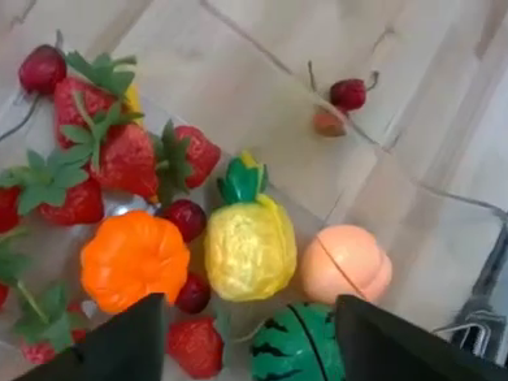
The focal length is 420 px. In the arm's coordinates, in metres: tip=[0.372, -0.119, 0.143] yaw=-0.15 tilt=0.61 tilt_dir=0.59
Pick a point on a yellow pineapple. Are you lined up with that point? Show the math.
Yellow pineapple: at (248, 245)
Where the gripper would land if it went straight down: (121, 284)
Offset right in the image: about 0.049 m
Offset up in the image: about 0.021 m
Image right, in the arm's axes = (cos(yaw), sin(yaw)) = (cos(-0.15), sin(-0.15)) = (0.989, -0.149)
Image up, in the arm's axes = (-sin(yaw), cos(yaw)) = (0.149, 0.989)
Move = offset right * image right + offset up * image up = 0.049 * (0.989, -0.149) + 0.021 * (0.149, 0.989) = (0.052, 0.013) m
New position = tip + move = (0.372, -0.119) + (0.052, 0.013) = (0.424, -0.106) m
Length of the move = sqrt(0.052^2 + 0.013^2) = 0.054 m
Lined up (within 0.02 m)? 0.054 >= 0.02, so no
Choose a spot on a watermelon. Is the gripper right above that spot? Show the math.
Watermelon: at (299, 360)
Where the gripper would land if it went straight down: (121, 284)
Offset right in the image: about 0.072 m
Offset up in the image: about -0.037 m
Image right, in the arm's axes = (cos(yaw), sin(yaw)) = (cos(-0.15), sin(-0.15)) = (0.989, -0.149)
Image up, in the arm's axes = (-sin(yaw), cos(yaw)) = (0.149, 0.989)
Move = offset right * image right + offset up * image up = 0.072 * (0.989, -0.149) + (-0.037) * (0.149, 0.989) = (0.066, -0.047) m
New position = tip + move = (0.372, -0.119) + (0.066, -0.047) = (0.438, -0.166) m
Length of the move = sqrt(0.066^2 + (-0.047)^2) = 0.081 m
Lined up (within 0.02 m)? 0.081 >= 0.02, so no
